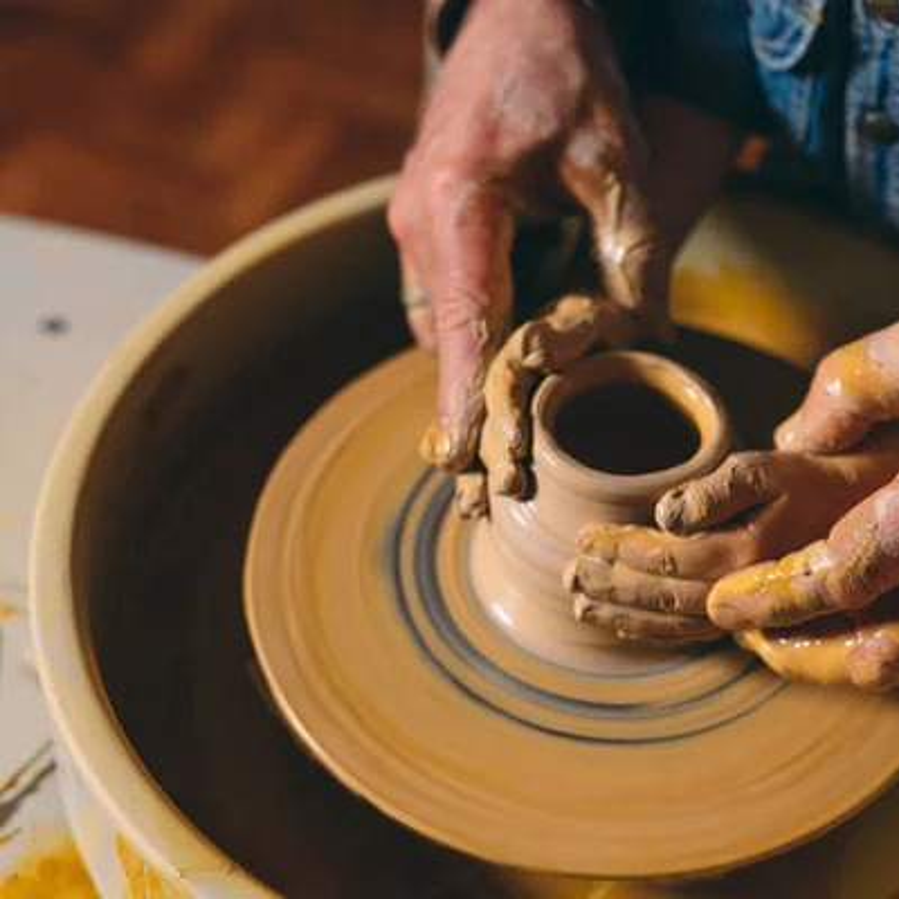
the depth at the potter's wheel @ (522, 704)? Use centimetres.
82.8 centimetres

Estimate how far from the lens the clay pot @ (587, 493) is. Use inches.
31.3 inches

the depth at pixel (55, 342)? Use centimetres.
102.3 centimetres

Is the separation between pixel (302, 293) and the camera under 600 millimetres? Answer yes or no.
no

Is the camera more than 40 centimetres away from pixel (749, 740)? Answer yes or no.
yes

